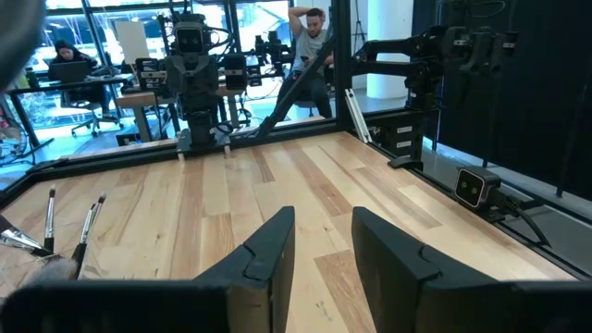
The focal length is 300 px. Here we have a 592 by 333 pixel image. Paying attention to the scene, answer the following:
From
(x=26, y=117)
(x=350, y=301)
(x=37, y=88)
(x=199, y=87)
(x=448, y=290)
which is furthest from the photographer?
(x=26, y=117)

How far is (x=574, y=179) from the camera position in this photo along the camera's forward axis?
1836mm

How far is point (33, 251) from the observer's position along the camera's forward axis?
0.288 meters

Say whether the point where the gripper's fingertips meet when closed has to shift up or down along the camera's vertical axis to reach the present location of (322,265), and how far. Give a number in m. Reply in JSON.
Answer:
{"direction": "down", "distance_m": 0.092}

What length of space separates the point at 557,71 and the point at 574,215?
0.865 metres

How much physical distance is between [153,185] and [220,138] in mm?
212

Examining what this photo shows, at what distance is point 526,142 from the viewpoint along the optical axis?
2072 mm

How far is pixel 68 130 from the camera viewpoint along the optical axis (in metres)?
3.599

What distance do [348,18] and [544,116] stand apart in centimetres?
193.6

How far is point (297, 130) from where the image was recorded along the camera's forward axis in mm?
775

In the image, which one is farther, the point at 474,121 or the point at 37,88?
the point at 37,88

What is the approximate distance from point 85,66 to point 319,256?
3835 millimetres

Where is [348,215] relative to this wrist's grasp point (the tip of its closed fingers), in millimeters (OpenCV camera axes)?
(63, 47, 327)

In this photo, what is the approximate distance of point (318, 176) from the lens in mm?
563

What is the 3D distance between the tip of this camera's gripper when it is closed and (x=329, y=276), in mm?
243

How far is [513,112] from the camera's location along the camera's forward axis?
6.921 ft

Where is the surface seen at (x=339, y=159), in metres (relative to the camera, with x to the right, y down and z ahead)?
(0.088, -0.021, 0.630)

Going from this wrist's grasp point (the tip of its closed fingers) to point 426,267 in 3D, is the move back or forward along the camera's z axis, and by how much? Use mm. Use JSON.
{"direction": "back", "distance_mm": 46}

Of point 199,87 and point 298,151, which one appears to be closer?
point 199,87

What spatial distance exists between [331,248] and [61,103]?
4.096 m

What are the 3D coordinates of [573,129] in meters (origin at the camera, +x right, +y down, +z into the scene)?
(1.658, -0.244, 1.782)

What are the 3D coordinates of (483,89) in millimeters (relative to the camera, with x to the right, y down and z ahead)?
(1428, -620, 2291)

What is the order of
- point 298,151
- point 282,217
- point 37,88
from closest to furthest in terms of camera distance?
point 282,217, point 298,151, point 37,88

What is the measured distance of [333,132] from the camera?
0.797m

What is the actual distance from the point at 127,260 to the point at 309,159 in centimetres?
38.3

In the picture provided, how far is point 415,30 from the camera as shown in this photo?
269.5 cm

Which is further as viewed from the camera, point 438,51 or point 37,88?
point 37,88
